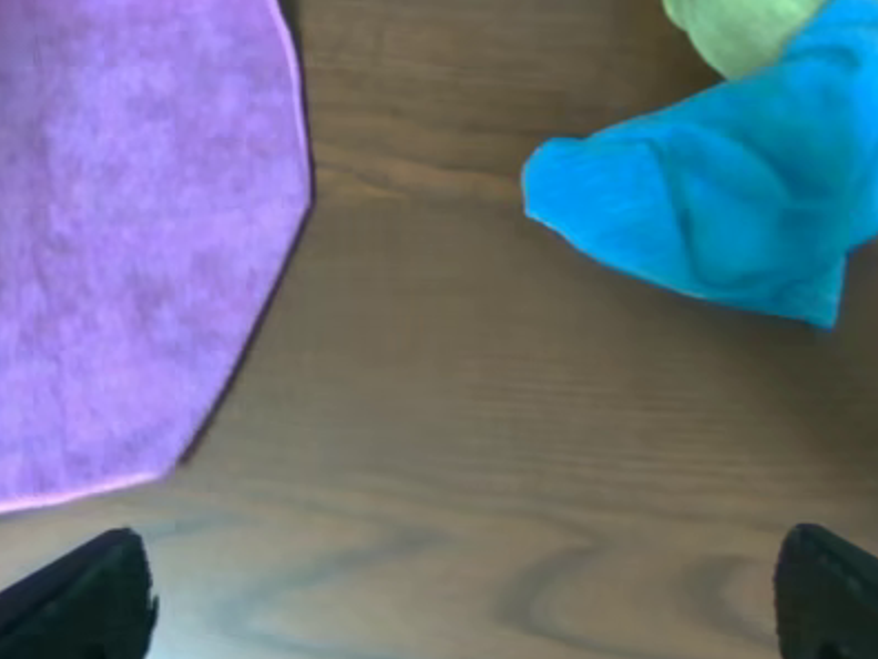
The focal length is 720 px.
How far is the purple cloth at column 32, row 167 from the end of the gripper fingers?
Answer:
The purple cloth at column 32, row 167 is located 40.0 centimeters from the end effector's fingertips.
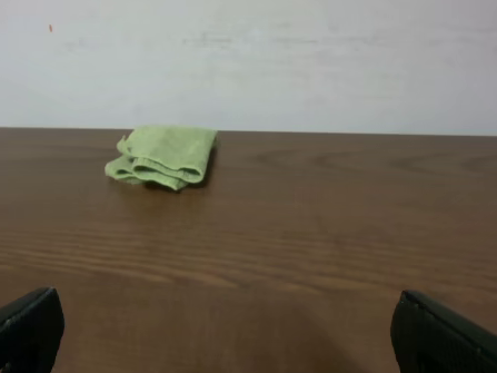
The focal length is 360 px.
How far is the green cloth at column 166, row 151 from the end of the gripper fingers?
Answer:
The green cloth at column 166, row 151 is located 40.0 centimeters from the end effector's fingertips.
